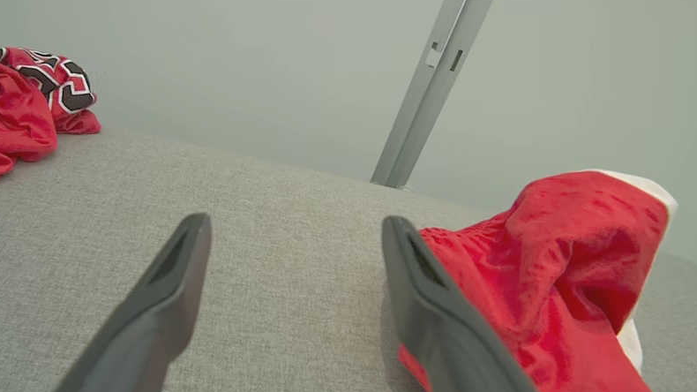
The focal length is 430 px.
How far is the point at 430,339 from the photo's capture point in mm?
81

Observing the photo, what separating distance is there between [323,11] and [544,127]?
0.45 metres

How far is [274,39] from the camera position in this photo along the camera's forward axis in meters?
0.67

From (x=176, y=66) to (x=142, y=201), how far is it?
43.5 cm

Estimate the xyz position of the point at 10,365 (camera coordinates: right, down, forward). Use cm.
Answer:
(-15.5, 7.8, 17.1)

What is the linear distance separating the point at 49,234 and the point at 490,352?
0.889 ft

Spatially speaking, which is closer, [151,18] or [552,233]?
[552,233]

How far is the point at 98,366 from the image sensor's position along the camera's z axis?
0.194 ft

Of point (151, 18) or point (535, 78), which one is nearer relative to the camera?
point (151, 18)

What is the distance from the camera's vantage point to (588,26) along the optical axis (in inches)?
29.88

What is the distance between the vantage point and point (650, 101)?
84.1cm

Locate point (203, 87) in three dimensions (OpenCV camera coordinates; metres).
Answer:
(-0.240, -0.181, 0.686)

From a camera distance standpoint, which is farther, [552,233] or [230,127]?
[230,127]

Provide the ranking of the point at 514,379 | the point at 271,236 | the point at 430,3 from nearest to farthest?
the point at 514,379
the point at 271,236
the point at 430,3

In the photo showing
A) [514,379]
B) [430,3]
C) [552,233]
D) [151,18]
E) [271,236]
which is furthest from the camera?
[430,3]

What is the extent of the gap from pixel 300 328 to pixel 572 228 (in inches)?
6.06

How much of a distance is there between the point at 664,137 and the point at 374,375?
87.6 centimetres

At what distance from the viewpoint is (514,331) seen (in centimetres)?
21.2

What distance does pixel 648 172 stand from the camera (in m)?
0.91

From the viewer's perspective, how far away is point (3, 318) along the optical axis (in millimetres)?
187

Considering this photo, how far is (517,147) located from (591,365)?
666 mm

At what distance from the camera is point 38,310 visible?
0.20 meters

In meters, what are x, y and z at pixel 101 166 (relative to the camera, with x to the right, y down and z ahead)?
(-0.206, -0.026, 0.331)
